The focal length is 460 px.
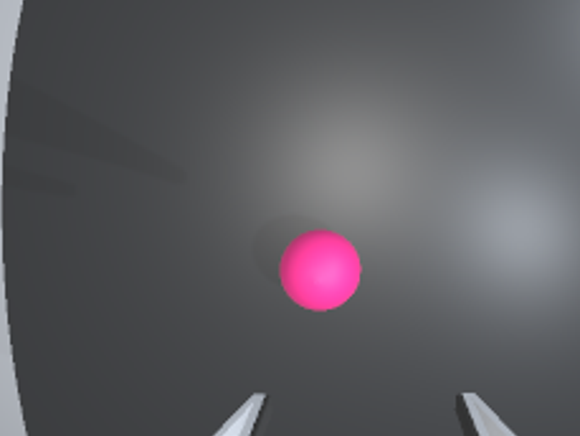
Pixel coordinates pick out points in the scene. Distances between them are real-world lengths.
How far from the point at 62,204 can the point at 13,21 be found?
1.391 meters

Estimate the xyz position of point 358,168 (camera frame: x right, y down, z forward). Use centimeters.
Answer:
(4.9, -3.7, 33.5)

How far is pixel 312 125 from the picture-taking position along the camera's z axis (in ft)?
1.096

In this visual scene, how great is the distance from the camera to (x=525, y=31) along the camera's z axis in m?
0.297

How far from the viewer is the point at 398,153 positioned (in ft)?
1.077

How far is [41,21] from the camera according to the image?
348 millimetres

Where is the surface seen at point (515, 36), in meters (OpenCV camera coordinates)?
(0.158, -0.142, 0.300)

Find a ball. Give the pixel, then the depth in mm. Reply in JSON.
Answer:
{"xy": [320, 269], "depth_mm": 294}

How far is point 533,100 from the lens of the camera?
306 millimetres

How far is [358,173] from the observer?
335 mm

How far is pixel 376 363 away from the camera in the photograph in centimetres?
35.9

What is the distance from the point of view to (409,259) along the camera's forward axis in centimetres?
34.1
